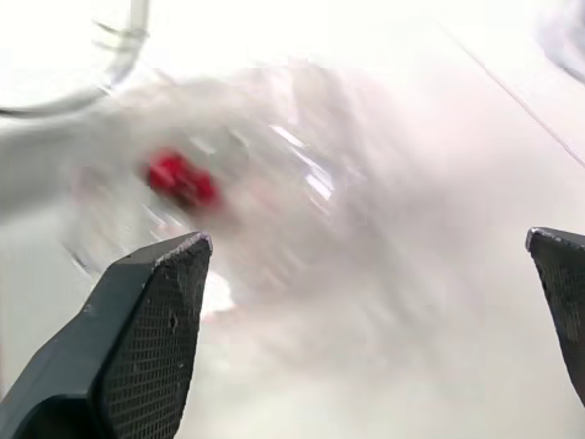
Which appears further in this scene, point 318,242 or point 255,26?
point 255,26

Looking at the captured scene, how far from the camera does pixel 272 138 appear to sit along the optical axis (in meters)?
0.355

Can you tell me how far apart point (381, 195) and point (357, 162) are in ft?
0.106

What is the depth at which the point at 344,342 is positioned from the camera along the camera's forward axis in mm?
266

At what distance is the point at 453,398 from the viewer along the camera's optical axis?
241 mm

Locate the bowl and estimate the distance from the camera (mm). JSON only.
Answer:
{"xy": [265, 183], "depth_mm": 335}

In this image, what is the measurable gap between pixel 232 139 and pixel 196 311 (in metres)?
0.274

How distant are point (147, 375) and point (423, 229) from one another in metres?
0.252

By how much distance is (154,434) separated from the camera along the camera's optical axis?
7.1 cm

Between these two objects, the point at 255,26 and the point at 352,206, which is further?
the point at 255,26

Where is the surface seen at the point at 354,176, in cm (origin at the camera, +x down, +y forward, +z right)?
(-2.9, 32.7, 4.2)

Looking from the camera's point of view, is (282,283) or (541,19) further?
(541,19)

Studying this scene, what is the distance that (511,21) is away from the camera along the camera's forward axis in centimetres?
41.3

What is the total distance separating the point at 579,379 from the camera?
0.266 ft

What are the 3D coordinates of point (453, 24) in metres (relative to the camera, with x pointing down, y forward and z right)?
(-0.174, 0.417, 0.143)

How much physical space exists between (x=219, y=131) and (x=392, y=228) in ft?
0.492

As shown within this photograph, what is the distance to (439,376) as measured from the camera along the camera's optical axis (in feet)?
0.818

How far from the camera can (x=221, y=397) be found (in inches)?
10.07
